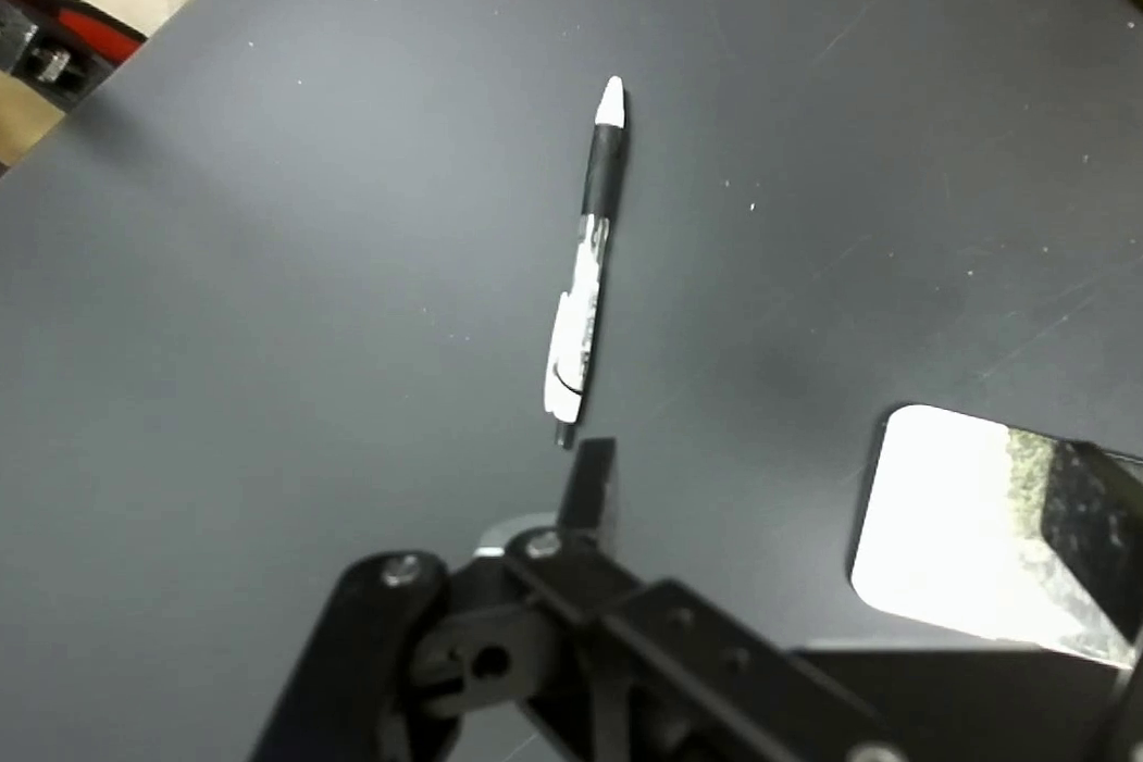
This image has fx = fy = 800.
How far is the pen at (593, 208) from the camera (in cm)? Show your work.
True size: about 14.0 cm
Edge pixels: (555, 438), (616, 78)
Size in pixels = sqrt((616 - 555)^2 + (438 - 78)^2) = 365 px
Distance = focal length * true size / size in pixels = 800 * 14.0 / 365 = 30.7 cm
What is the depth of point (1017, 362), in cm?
29.6
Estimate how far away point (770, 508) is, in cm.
29.7
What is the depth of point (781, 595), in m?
0.295
